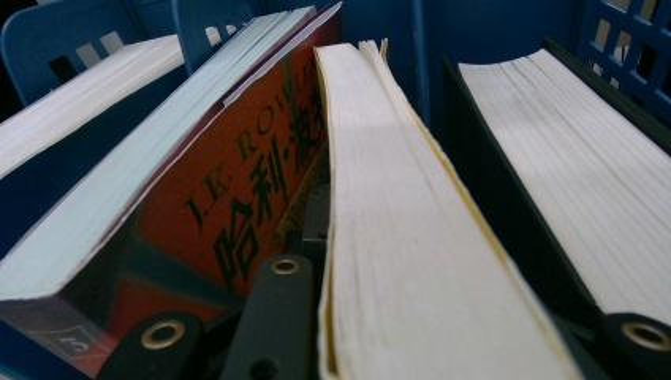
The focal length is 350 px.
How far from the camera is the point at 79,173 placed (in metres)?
0.106

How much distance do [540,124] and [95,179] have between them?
0.417 feet

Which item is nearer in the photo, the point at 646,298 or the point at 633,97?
the point at 646,298

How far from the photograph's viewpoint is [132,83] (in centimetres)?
13.3

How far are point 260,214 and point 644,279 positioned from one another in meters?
0.094

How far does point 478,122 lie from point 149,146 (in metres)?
0.101

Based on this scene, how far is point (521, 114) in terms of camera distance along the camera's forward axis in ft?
0.394

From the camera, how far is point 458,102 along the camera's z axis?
14.7 cm

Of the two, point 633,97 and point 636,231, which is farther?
point 633,97

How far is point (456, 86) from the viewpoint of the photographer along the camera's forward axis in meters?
0.145

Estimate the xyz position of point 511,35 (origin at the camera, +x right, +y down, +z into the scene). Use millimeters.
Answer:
(94, -82, 181)

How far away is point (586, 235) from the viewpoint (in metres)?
0.076

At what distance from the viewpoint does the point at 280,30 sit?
0.452 feet

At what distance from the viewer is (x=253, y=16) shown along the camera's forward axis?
17.8 centimetres

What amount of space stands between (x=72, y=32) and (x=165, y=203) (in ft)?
0.520

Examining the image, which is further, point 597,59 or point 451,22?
point 451,22

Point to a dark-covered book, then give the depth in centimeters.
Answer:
(578, 182), 8.9 centimeters

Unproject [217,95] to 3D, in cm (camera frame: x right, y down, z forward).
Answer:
(-3.3, -2.7, 9.7)
